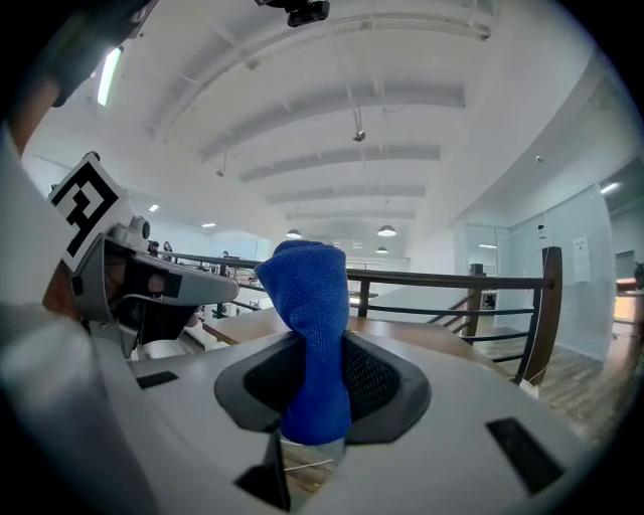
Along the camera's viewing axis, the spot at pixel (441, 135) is 2.05 meters out.
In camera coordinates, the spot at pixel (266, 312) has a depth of 0.77 meters.
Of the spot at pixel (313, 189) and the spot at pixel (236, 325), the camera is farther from the spot at pixel (313, 189).
